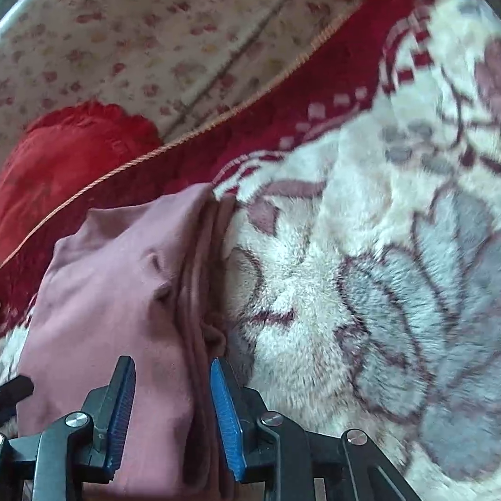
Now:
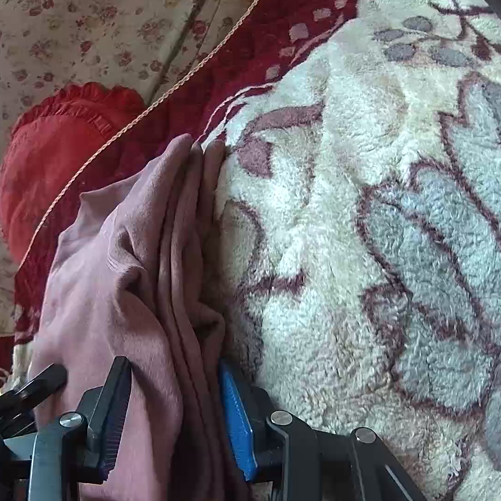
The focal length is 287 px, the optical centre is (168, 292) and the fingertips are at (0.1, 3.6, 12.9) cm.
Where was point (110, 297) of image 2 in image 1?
[131, 307]
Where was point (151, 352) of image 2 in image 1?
[166, 358]
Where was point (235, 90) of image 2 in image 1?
[249, 150]
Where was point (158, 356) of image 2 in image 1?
[172, 362]
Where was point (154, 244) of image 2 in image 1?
[179, 269]
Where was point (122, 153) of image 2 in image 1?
[133, 180]
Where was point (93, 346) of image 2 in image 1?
[96, 349]
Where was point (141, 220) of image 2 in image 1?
[172, 247]
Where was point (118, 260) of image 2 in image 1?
[149, 276]
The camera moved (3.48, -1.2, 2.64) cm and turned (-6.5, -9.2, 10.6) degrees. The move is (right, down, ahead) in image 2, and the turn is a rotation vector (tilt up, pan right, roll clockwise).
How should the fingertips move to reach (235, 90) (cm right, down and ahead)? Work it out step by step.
Same point in image 1: (249, 150)
Lens distortion: too large to triangulate
Depth by eye ≈ 20.9 cm
Right of the camera ≈ 6.2 cm
Down from the camera ≈ -18.4 cm
Offset = (right, down, depth) − fingertips = (6.2, -18.4, 20.9) − (0.1, 3.6, 12.9) = (6.1, -22.0, 8.0) cm
If I closed now, would that point be between the fingertips? no
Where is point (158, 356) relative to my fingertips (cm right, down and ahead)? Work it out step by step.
Same point in image 1: (172, 362)
Lens distortion: small
With the camera's turn undone = (172, 362) rotated by (6.5, 9.2, -10.6) degrees = (228, 323)
Parallax in x = 228 − 158 = 70 px
Pixels from centre = 228 − 168 = 60 px
Depth = (focal length × move right − pixels from centre × move ahead) / parallax = (287 × 3.48 − 60 × 2.64) / 70 = (998.76 − 158.4) / 70 = 840.36 / 70 = 12.0 cm
Right of the camera = (x − centre x) × depth / focal length = (158 − 168) × 12.0 / 287 = -0.4 cm
Down from the camera = (y − centre y) × depth / focal length = (356 − 292) × 12.0 / 287 = 2.7 cm
Offset = (right, down, depth) − fingertips = (-0.4, 2.7, 12.0) − (0.1, 3.6, 12.9) = (-0.5, -0.9, -0.9) cm
If I closed now, would that point be between the fingertips? maybe
